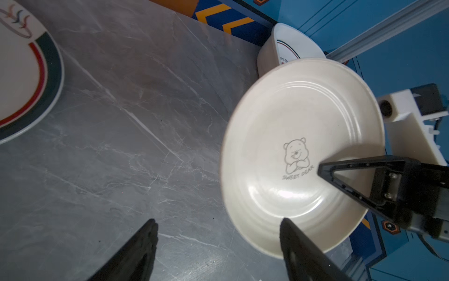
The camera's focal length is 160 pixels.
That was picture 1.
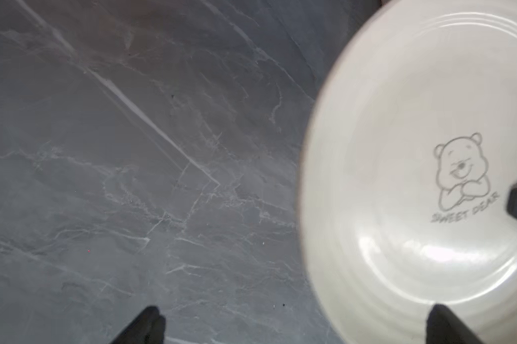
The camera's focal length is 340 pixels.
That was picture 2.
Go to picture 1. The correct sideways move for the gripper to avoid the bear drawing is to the left.
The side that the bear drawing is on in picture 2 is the right.
